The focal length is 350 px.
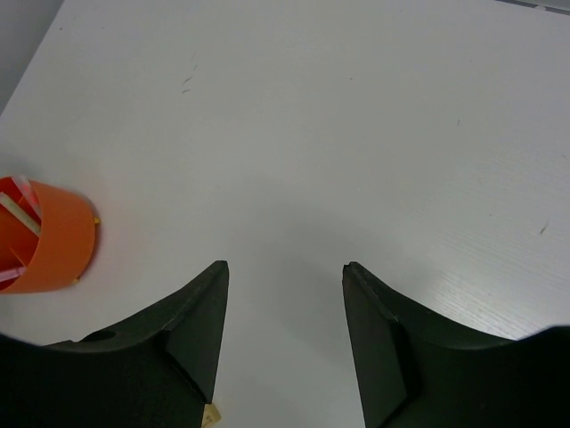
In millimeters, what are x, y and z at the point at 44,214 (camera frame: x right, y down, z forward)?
(-294, -5, 412)

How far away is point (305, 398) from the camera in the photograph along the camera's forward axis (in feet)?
1.198

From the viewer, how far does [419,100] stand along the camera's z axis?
0.384 m

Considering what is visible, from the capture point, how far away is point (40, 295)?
1.689ft

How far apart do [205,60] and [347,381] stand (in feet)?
1.486

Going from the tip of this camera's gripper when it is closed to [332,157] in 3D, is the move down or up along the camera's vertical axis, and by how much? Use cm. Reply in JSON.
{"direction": "up", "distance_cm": 9.2}

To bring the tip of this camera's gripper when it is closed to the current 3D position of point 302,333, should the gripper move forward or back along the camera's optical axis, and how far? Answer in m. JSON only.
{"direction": "forward", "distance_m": 0.230}

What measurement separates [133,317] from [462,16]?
17.88 inches

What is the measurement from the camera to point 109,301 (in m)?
0.471

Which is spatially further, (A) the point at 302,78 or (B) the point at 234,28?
(B) the point at 234,28

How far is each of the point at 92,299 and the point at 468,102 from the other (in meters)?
0.531

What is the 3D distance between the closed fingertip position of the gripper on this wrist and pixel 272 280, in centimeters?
25.8

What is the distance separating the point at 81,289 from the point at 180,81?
0.328 metres

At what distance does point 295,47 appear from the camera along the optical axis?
1.481ft

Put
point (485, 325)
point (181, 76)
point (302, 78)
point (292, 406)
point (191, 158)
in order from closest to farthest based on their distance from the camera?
point (485, 325) < point (292, 406) < point (302, 78) < point (191, 158) < point (181, 76)

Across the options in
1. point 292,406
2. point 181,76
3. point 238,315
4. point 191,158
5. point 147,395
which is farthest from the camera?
point 181,76

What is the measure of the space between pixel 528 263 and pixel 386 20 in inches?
12.35

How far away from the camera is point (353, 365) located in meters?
0.356

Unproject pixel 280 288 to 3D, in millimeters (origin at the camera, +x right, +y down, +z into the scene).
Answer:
(-13, 79, 396)

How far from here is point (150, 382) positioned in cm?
6.5

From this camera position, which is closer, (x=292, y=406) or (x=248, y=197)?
(x=292, y=406)

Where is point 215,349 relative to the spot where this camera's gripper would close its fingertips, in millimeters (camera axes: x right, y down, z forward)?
(-24, 24, -28)

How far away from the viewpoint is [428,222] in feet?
1.171

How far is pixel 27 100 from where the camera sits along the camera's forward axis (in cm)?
61.4

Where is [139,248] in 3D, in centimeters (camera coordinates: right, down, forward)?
(-20.5, 4.0, 47.1)

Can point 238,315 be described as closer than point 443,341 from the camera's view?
No

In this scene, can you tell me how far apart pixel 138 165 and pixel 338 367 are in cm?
37.9
